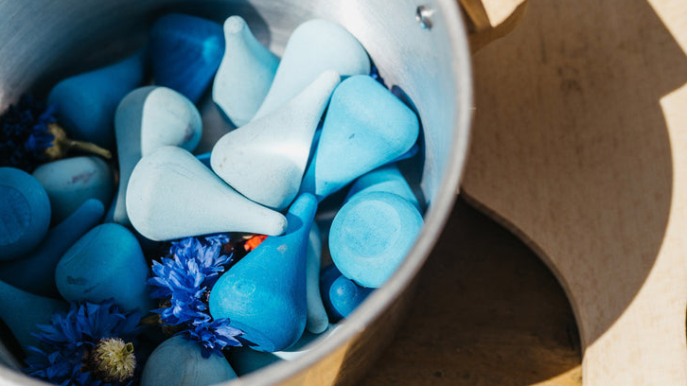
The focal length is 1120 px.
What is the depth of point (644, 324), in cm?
28.4
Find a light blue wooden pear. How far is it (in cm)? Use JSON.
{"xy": [269, 284], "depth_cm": 25.1}
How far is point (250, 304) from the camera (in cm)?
24.9
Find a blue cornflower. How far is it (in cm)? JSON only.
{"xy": [193, 290], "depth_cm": 25.6}
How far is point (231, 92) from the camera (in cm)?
29.1
